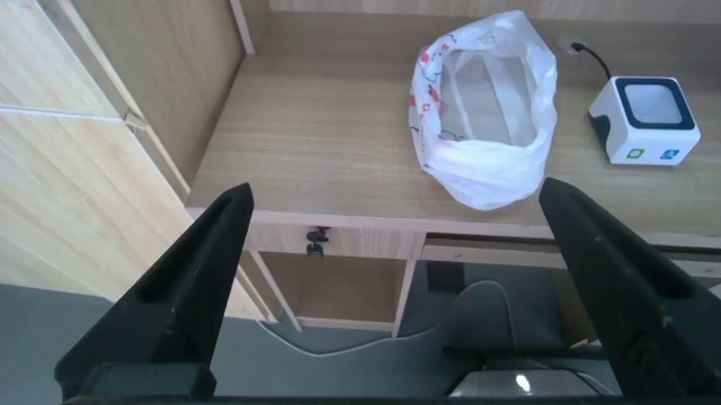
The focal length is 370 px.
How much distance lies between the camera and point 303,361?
105.0 centimetres

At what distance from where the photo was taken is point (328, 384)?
1018 millimetres

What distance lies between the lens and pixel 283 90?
23.64 inches

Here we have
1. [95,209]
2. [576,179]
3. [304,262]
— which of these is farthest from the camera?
[304,262]

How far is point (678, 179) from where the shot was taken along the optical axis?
50.4cm

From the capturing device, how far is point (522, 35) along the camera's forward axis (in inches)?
22.68

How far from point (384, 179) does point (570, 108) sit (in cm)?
32.7

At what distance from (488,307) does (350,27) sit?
859 millimetres

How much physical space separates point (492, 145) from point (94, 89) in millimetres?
418

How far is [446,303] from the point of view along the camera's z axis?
1.13 m

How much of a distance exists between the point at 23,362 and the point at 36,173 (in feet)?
2.91

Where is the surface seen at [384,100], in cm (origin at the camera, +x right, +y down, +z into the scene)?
(4.1, -17.7, 58.9)

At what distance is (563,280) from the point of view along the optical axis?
1126 mm

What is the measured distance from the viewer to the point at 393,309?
39.87 inches

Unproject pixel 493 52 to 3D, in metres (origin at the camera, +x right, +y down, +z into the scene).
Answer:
(0.223, -0.266, 0.614)

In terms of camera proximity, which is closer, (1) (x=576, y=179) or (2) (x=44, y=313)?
(1) (x=576, y=179)

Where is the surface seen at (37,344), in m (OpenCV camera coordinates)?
(-0.943, 0.383, 1.112)

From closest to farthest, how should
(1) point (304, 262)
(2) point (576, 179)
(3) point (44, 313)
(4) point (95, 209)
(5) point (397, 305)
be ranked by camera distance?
1. (2) point (576, 179)
2. (4) point (95, 209)
3. (5) point (397, 305)
4. (1) point (304, 262)
5. (3) point (44, 313)

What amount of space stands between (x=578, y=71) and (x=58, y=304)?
152.0cm

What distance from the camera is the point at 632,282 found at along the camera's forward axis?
3.38 inches

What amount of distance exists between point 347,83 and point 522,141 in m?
0.28

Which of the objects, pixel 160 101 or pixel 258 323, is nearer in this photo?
pixel 160 101

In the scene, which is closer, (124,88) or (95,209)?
(124,88)
